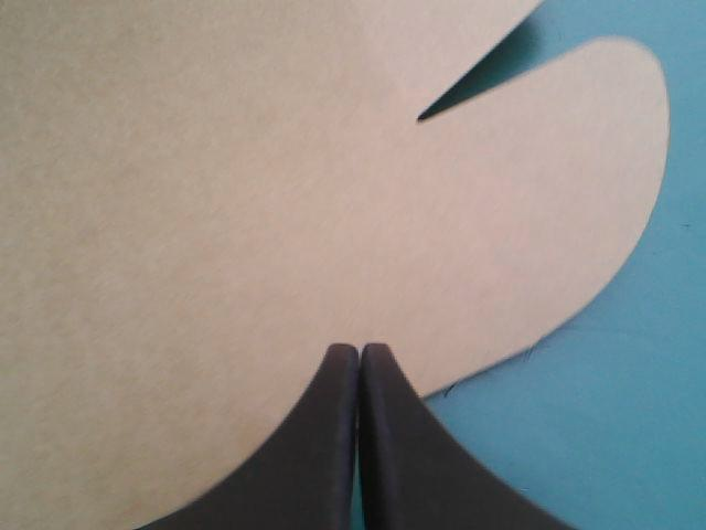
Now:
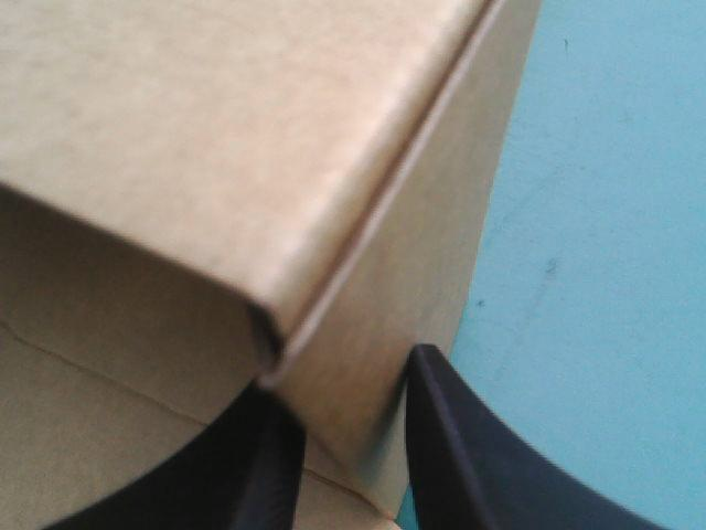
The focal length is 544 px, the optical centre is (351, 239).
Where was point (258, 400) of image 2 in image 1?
on the gripper
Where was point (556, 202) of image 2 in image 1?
out of view
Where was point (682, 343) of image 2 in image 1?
out of view
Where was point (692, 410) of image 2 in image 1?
out of view
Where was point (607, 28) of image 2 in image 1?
out of view
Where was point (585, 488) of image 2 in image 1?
on the gripper
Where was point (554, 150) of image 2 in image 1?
out of view
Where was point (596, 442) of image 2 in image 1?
out of view
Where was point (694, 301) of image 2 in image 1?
out of view
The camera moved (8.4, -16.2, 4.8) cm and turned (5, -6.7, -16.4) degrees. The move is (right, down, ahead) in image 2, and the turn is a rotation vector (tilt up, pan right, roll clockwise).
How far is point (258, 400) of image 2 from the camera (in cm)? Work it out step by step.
Same point in image 1: it moves with the camera, so can't triangulate
Depth ≈ 9.1 cm
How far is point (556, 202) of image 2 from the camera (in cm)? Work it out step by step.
Same point in image 1: out of view, so can't triangulate
Depth ≈ 27.2 cm
